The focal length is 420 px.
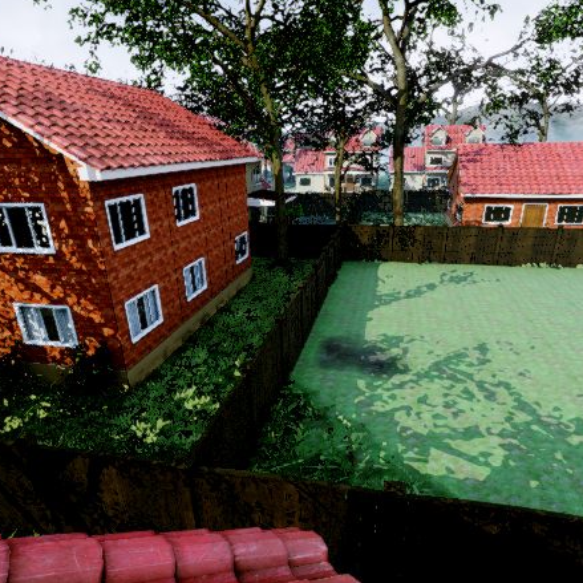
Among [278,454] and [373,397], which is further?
[373,397]

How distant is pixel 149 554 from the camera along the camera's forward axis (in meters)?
2.73

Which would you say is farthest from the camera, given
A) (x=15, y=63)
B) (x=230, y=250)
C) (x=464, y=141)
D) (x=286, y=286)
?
(x=464, y=141)

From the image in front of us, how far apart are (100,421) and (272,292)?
12.1 m

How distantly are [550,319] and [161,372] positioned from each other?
16.4 m

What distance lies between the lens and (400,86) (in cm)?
3174

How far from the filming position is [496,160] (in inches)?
1338

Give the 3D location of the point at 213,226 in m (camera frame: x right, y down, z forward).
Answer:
(-3.53, -2.85, 19.68)

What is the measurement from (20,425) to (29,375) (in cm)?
274

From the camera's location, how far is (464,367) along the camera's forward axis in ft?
47.7

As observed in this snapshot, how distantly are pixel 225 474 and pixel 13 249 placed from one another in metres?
10.2

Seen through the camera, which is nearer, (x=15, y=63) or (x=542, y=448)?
(x=542, y=448)

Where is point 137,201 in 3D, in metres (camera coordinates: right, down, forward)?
(-4.94, -2.83, 14.09)

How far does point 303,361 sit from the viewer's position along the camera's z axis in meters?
15.2

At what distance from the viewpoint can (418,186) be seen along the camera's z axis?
2663 inches

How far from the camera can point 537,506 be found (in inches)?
339

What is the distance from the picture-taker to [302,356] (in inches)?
616

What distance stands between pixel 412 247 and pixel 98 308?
2061 centimetres

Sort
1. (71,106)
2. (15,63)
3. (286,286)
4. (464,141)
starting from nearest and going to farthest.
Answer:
1. (71,106)
2. (15,63)
3. (286,286)
4. (464,141)

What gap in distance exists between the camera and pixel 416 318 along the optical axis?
18981mm

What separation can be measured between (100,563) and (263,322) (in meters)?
15.8

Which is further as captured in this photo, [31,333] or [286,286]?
[286,286]

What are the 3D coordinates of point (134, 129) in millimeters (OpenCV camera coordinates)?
(-5482, -5589, 15636)
